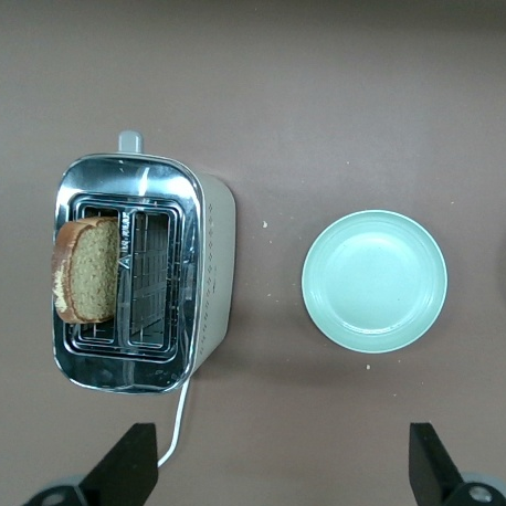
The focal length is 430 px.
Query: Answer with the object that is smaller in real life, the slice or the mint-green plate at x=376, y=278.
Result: The slice.
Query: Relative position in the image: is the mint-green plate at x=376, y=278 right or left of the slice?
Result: Right.
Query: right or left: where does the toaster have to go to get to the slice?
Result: Left.
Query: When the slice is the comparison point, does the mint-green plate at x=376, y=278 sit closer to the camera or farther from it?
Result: Farther.
